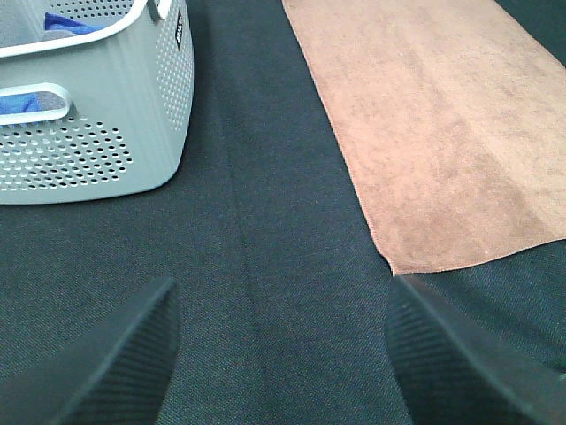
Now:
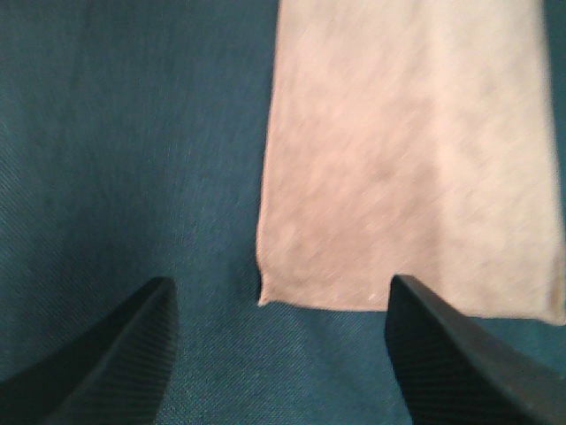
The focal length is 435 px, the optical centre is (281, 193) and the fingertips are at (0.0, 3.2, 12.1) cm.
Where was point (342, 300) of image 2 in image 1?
[462, 260]
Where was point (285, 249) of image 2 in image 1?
[397, 242]
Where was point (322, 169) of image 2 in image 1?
[401, 188]
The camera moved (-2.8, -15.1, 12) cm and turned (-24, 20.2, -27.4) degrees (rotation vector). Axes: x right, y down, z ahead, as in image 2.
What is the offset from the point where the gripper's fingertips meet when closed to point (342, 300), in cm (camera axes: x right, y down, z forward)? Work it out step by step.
Same point in image 1: (462, 260)
Lens distortion: small
Without the rotation = (462, 260) rotated by (24, -20.2, 27.4) degrees = (298, 118)
Shift in y = 118 − 300 = -182 px
Pixels from centre = 118 − 193 = -75 px
Depth = (focal length × move down − pixels from centre × move ahead) / shift = (435 × (-15.1) − (-75) × 12) / (-182) = (-6568.5 − (-900)) / (-182) = -5668.5 / (-182) = 31.1 cm
Right of the camera = (x − centre x) × depth / focal length = (342 − 281) × 31.1 / 435 = 4.4 cm
Down from the camera = (y − centre y) × depth / focal length = (300 − 193) × 31.1 / 435 = 7.6 cm
Offset = (right, down, depth) − fingertips = (4.4, 7.6, 31.1) − (0.0, 3.2, 12.1) = (4.4, 4.4, 19.0) cm
Would closing now pinch that exact spot? no
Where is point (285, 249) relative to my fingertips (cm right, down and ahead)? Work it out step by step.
Same point in image 1: (397, 242)
Lens distortion: small
Without the rotation = (397, 242) rotated by (24, -20.2, 27.4) degrees = (254, 74)
Shift in y = 74 − 249 = -175 px
Pixels from centre = 74 − 193 = -119 px
Depth = (focal length × move down − pixels from centre × move ahead) / shift = (435 × (-15.1) − (-119) × 12) / (-175) = (-6568.5 − (-1428)) / (-175) = -5140.5 / (-175) = 29.4 cm
Right of the camera = (x − centre x) × depth / focal length = (285 − 281) × 29.4 / 435 = 0.3 cm
Down from the camera = (y − centre y) × depth / focal length = (249 − 193) × 29.4 / 435 = 3.8 cm
Offset = (right, down, depth) − fingertips = (0.3, 3.8, 29.4) − (0.0, 3.2, 12.1) = (0.3, 0.6, 17.3) cm
Would closing now pinch that exact spot? no
